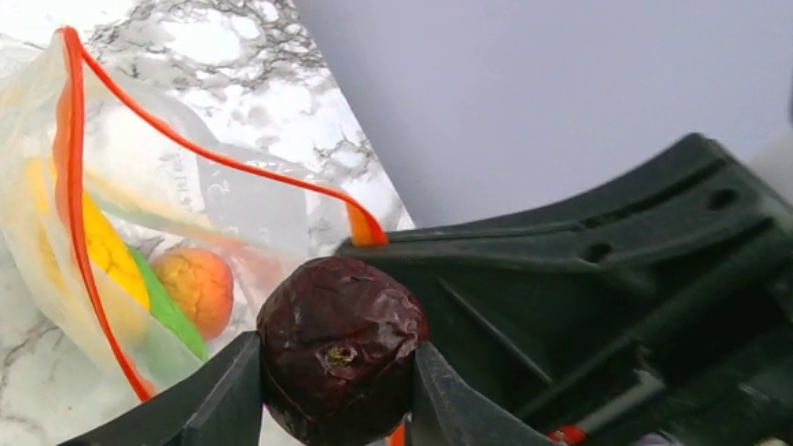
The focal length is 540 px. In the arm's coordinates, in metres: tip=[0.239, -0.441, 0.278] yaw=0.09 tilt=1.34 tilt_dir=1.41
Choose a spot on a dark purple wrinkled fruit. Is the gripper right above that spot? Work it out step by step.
Dark purple wrinkled fruit: at (341, 350)
Where the gripper would land: (28, 423)
Error right in the picture ~ -0.012 m, after correcting for the viewing angle (in raw pixels, the point is right of the landing spot)
Error up in the picture ~ -0.003 m
Picture right, in the arm's axes = (cos(yaw), sin(yaw)) = (cos(0.09), sin(0.09)) = (0.996, 0.090)
Picture up, in the arm's axes = (-sin(yaw), cos(yaw)) = (-0.090, 0.996)
Move = error right * picture right + error up * picture up = -0.012 * (0.996, 0.090) + (-0.003) * (-0.090, 0.996) = (-0.012, -0.004) m
New position = tip + move = (0.239, -0.441) + (-0.012, -0.004) = (0.227, -0.445) m
Length of the move = sqrt((-0.012)**2 + (-0.004)**2) = 0.013 m
Lined up (within 0.02 m)? 0.013 < 0.02, so yes
